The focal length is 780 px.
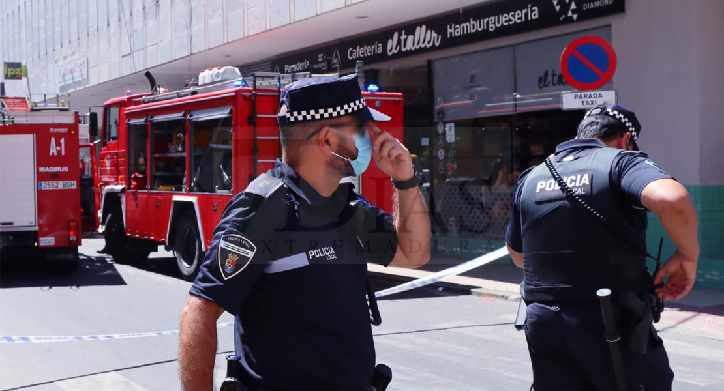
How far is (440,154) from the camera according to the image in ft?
51.0

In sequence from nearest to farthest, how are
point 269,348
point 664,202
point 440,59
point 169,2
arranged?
1. point 269,348
2. point 664,202
3. point 440,59
4. point 169,2

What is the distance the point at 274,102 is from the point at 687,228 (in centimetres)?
808

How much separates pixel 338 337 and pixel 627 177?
1.45 m

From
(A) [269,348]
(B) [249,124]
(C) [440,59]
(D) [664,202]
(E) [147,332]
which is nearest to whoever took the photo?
(A) [269,348]

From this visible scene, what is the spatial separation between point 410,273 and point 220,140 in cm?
408

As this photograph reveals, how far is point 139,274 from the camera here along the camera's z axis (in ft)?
43.4

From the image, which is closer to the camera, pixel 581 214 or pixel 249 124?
pixel 581 214

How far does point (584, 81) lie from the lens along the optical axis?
9.57 meters

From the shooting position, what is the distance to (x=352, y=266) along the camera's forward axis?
2484mm

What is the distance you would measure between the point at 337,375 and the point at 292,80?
8367 millimetres

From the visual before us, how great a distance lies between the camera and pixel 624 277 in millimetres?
3219

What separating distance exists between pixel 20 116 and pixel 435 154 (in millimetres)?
7683

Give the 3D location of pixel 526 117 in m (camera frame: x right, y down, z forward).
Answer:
(2.83, -1.35, 13.40)

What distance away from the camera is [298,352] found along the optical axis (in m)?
2.33

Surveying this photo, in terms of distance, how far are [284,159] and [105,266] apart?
12490 millimetres

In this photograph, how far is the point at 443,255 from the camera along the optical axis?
15.2 metres

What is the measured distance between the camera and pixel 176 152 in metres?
12.2

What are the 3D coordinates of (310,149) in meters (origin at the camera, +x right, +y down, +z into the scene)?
(-0.16, -0.15, 2.50)

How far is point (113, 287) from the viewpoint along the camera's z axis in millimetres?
11555

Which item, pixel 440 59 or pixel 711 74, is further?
pixel 440 59

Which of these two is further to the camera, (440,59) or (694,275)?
(440,59)

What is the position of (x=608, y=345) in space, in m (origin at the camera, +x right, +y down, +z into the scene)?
(0.99, 0.60, 3.12)
